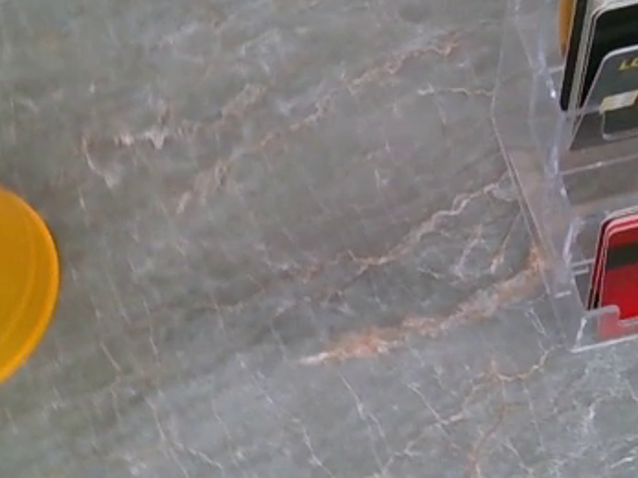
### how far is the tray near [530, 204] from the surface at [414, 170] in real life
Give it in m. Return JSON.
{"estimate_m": 0.047}

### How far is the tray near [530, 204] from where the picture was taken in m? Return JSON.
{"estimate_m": 0.276}

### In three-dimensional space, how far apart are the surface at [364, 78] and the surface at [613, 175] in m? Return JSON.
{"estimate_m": 0.108}

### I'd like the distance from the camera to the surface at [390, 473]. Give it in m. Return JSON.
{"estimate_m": 0.248}

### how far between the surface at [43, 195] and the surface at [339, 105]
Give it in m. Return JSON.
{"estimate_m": 0.127}

